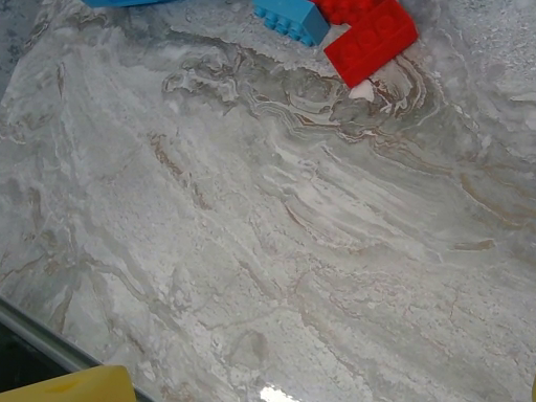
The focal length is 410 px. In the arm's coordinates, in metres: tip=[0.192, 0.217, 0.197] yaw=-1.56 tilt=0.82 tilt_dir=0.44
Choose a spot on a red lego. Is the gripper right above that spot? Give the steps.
Red lego: at (386, 29)
Where the gripper would land: (456, 357)
Error right in the image ≈ -0.021 m
Error up in the image ≈ 0.230 m
Image right, in the arm's axes = (cos(yaw), sin(yaw)) = (cos(-1.56), sin(-1.56)) = (0.011, -1.000)
Image up, in the arm's axes = (-sin(yaw), cos(yaw)) = (1.000, 0.011)
Move = error right × image right + error up × image up = -0.021 × (0.011, -1.000) + 0.230 × (1.000, 0.011) = (0.230, 0.024) m
New position = tip + move = (0.192, 0.217) + (0.230, 0.024) = (0.422, 0.241) m
Length of the move = √(0.230² + 0.024²) = 0.231 m
Lined up (within 0.02 m)? 0.231 ≥ 0.02, so no
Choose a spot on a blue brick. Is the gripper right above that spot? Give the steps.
Blue brick: at (289, 14)
Where the gripper would land: (456, 357)
Error right in the image ≈ -0.095 m
Error up in the image ≈ 0.265 m
Image right, in the arm's axes = (cos(yaw), sin(yaw)) = (cos(-1.56), sin(-1.56)) = (0.011, -1.000)
Image up, in the arm's axes = (-sin(yaw), cos(yaw)) = (1.000, 0.011)
Move = error right × image right + error up × image up = -0.095 × (0.011, -1.000) + 0.265 × (1.000, 0.011) = (0.264, 0.098) m
New position = tip + move = (0.192, 0.217) + (0.264, 0.098) = (0.456, 0.315) m
Length of the move = √(0.264² + 0.098²) = 0.282 m
Lined up (within 0.02 m)? 0.282 ≥ 0.02, so no
